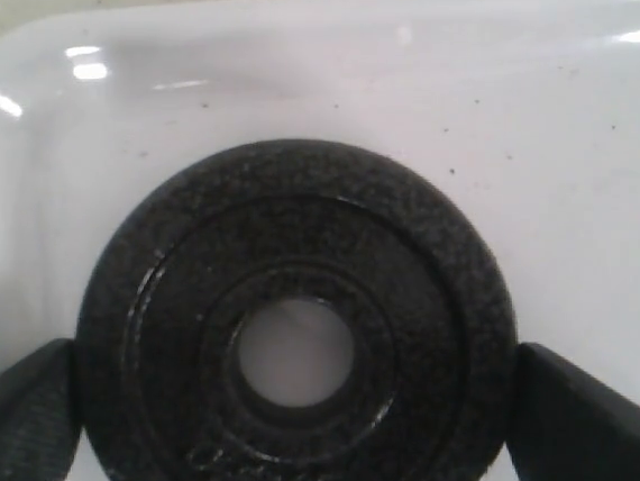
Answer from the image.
> Compute the lateral displacement of the black plate seen at (394, 270) from the center of the fingertips. Reply in plain English.
From here, 1.9 centimetres to the right.
> In the end effector's frame, what's the up/down move from the current aim to the black plate seen at (394, 270)? Reply in plain English.
Offset is 2.7 centimetres up.
